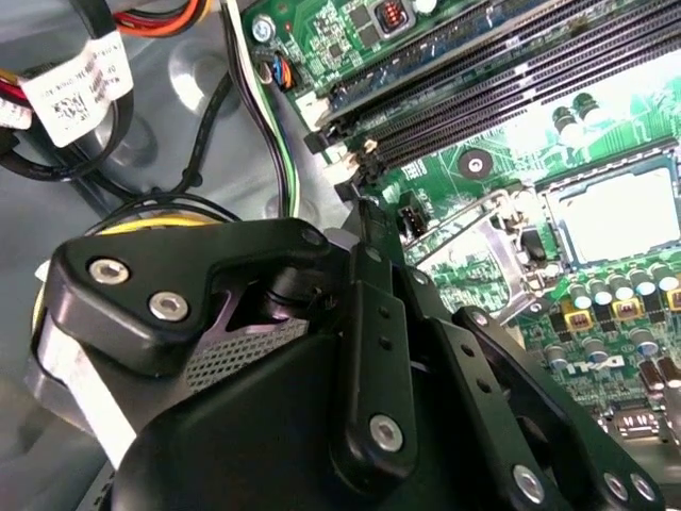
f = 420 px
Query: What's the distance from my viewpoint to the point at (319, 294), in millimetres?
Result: Somewhere near 111 millimetres.
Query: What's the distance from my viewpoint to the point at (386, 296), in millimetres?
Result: Somewhere near 101 millimetres.
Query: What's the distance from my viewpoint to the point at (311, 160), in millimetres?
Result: Somewhere near 171 millimetres.
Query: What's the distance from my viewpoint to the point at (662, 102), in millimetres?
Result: Somewhere near 127 millimetres.
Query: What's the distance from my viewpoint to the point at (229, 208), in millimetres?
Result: Somewhere near 197 millimetres.
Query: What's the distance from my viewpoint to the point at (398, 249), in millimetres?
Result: Somewhere near 135 millimetres.
